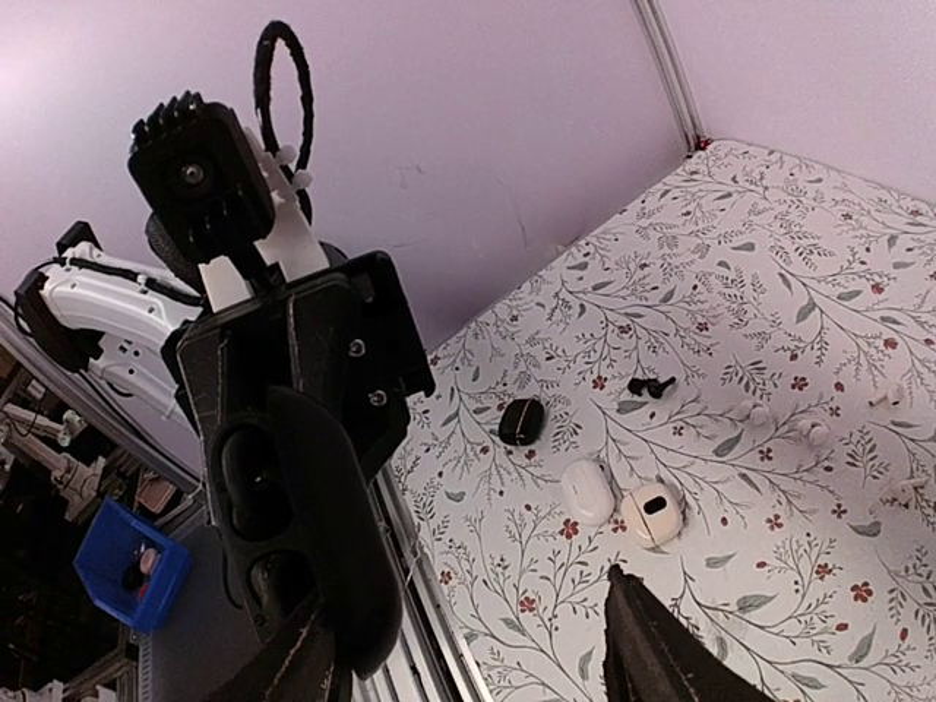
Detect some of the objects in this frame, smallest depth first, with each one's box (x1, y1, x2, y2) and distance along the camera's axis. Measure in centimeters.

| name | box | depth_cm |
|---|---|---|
| small white plastic part | [869, 385, 907, 407] | 31.8 |
| small white plastic part | [797, 420, 831, 448] | 34.3 |
| small white plastic part | [622, 483, 683, 548] | 36.5 |
| small white plastic part | [750, 404, 771, 426] | 38.4 |
| small white plastic part | [560, 459, 614, 526] | 40.5 |
| small black plastic part | [627, 377, 676, 399] | 45.8 |
| small black plastic part | [499, 398, 546, 446] | 50.1 |
| small black plastic part | [121, 560, 146, 592] | 66.9 |
| small white plastic part | [139, 548, 159, 575] | 67.2 |
| blue plastic bin | [73, 499, 192, 633] | 68.0 |

